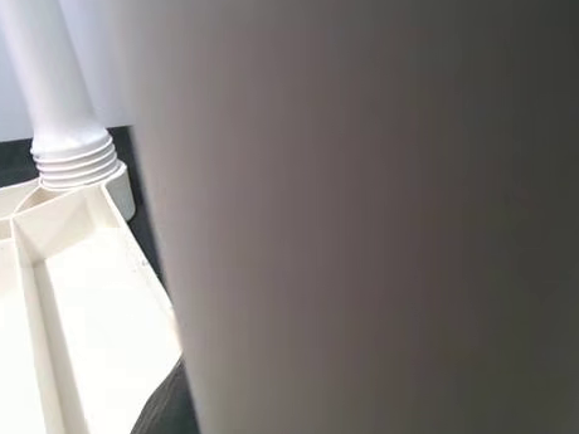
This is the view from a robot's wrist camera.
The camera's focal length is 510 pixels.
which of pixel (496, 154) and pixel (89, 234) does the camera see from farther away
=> pixel (89, 234)
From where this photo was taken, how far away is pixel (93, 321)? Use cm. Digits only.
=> 27.0
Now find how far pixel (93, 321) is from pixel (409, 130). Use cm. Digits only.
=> 26.2
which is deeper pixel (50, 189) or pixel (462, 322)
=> pixel (50, 189)
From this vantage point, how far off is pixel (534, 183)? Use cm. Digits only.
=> 4.2
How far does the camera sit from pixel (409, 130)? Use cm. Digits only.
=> 4.3
